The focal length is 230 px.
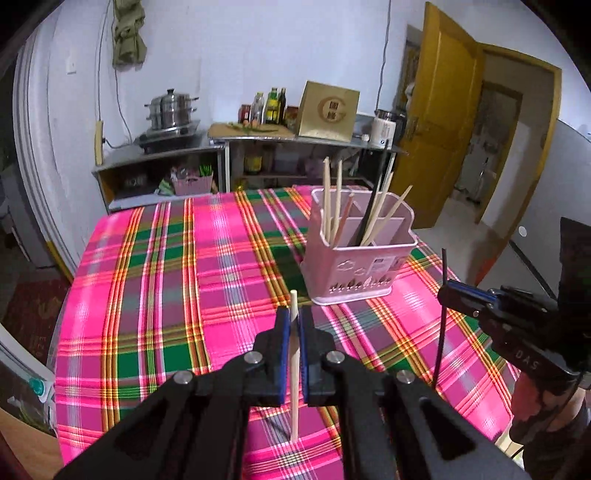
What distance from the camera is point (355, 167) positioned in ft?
5.174

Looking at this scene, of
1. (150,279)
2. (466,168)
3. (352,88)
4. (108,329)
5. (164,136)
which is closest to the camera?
(108,329)

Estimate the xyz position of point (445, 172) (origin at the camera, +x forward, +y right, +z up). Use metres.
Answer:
(1.561, 1.332, 0.709)

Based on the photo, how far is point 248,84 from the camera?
113.4cm

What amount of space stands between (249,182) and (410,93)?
1.309 m

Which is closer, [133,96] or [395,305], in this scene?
[395,305]

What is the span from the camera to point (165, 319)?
0.278 meters

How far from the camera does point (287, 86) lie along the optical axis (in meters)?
1.207

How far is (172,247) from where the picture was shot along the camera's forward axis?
0.388 meters

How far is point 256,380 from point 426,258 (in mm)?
485

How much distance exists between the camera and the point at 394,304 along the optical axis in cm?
34.4

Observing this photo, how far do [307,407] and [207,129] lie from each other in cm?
151.7

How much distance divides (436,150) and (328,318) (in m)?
1.751

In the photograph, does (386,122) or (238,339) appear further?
(386,122)

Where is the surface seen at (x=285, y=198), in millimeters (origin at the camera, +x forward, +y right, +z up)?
(572, -18, 140)

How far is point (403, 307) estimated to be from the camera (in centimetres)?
34.0

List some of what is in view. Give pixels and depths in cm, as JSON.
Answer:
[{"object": "tan box", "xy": [328, 111], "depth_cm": 99.3}, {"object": "yellow door", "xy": [443, 129], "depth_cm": 125.3}, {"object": "table", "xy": [147, 295], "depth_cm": 30.2}, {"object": "steel steamer pot", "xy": [172, 111], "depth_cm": 88.1}]

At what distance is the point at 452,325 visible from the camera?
0.315 m
